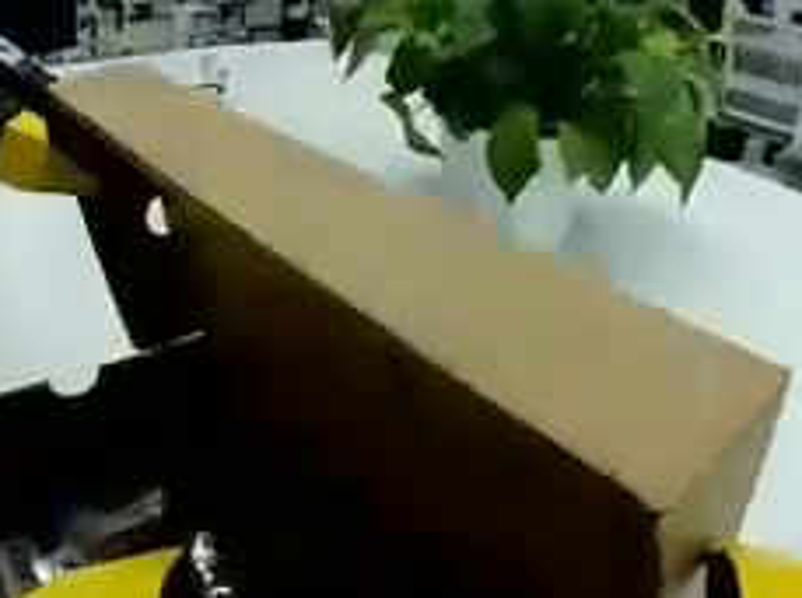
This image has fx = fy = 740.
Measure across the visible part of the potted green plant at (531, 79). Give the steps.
True size ≈ 35.6 cm
Endpoints: (333, 42), (712, 114)
Apparent size = √((712 - 333)² + (114 - 42)²) = 386 px
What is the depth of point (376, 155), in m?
0.98
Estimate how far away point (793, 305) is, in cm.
66.9
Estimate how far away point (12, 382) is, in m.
0.46
